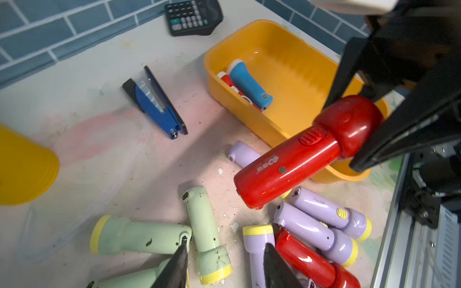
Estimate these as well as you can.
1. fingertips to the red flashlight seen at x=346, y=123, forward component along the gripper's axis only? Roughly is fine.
5 centimeters
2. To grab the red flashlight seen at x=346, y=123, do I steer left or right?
right
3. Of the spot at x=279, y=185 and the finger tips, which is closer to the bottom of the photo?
the finger tips
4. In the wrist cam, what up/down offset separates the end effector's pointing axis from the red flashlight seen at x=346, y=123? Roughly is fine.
up 5 centimeters
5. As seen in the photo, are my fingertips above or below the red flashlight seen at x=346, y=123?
below
